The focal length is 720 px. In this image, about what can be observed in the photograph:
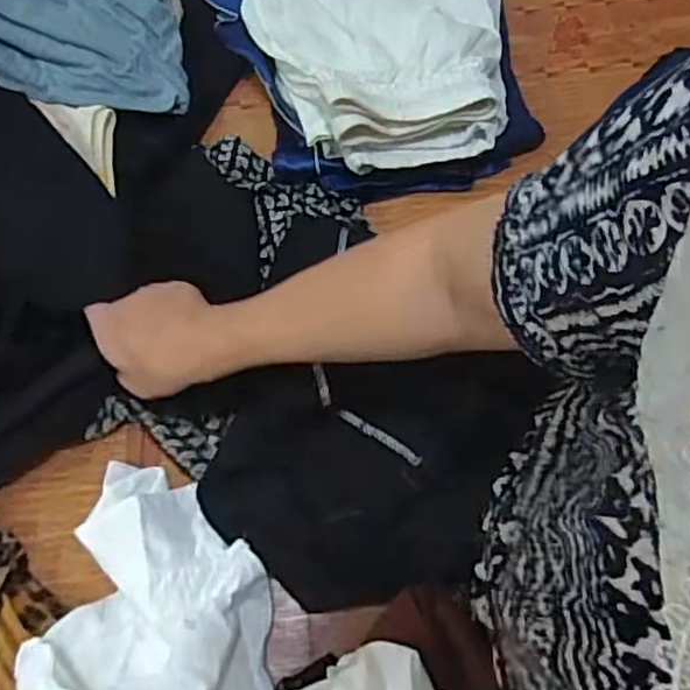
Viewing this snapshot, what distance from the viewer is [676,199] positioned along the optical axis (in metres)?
0.221

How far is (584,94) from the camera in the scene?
74.5 cm

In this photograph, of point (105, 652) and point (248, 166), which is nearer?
point (105, 652)

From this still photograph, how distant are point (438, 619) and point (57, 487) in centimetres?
31.8

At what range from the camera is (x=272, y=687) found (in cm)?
55.0

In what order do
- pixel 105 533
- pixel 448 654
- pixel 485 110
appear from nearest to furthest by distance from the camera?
pixel 448 654
pixel 105 533
pixel 485 110

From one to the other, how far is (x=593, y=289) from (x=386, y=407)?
12.86 inches

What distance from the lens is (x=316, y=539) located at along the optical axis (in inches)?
22.38

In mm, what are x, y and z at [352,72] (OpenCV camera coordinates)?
(7, -267, 664)

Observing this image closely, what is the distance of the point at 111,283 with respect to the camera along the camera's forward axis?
60.8 centimetres

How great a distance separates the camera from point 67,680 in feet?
1.609

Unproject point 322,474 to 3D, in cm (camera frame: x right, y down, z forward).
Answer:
(-1.7, 8.9, 57.3)

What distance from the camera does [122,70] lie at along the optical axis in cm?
68.2

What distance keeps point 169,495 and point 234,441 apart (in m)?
0.063

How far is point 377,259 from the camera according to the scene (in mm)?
439

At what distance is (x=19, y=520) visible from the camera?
0.615m

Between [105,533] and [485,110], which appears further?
[485,110]

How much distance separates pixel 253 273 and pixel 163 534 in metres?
0.219

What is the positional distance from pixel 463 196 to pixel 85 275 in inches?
14.26

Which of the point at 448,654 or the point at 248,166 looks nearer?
the point at 448,654

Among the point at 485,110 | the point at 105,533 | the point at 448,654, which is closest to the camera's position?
the point at 448,654

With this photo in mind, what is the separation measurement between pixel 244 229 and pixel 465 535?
0.323m

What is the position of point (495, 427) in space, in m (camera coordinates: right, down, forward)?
(0.113, 0.055, 0.563)
